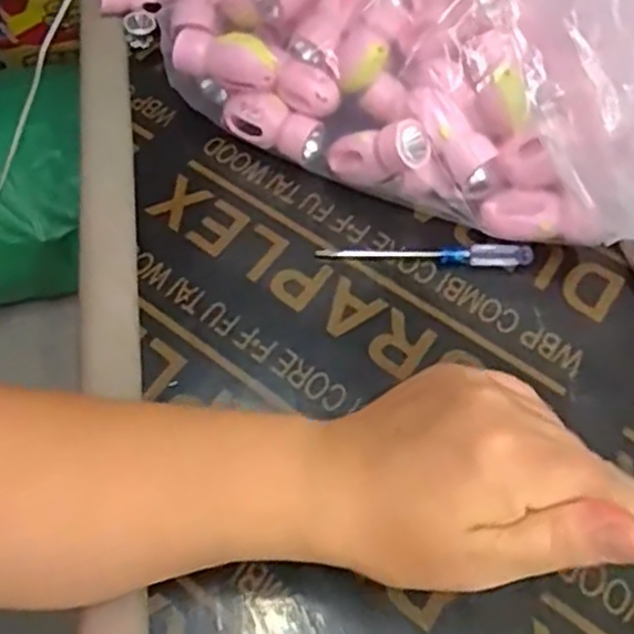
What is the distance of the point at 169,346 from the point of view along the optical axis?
0.43 meters

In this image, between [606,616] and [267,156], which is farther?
[267,156]

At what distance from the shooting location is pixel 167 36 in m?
0.47

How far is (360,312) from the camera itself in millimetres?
450

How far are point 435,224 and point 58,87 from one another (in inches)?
28.63

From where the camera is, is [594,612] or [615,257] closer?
[594,612]

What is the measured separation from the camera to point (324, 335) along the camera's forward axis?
1.456ft

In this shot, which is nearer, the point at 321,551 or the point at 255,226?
the point at 321,551

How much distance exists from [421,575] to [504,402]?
2.86 inches

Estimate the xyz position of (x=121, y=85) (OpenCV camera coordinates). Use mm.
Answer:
(-143, -168, 520)

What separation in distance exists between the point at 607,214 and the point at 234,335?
0.22 m

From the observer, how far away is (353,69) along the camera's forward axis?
1.577 ft

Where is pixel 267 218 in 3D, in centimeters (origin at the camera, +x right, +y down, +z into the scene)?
(-3.2, -6.4, 47.6)

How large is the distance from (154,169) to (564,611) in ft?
1.08

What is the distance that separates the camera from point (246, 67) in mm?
461

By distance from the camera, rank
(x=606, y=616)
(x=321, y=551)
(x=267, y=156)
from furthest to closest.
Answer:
1. (x=267, y=156)
2. (x=606, y=616)
3. (x=321, y=551)

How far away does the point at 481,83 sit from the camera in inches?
16.65

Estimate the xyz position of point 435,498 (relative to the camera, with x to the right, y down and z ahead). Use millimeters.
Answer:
(42, 65, 303)

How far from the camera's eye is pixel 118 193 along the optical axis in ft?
1.53

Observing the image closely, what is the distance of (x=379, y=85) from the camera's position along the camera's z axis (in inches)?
18.75

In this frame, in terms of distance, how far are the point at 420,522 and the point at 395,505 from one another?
11mm

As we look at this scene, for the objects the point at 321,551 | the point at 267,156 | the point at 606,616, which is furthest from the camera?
the point at 267,156

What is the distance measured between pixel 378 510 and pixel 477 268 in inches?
8.06
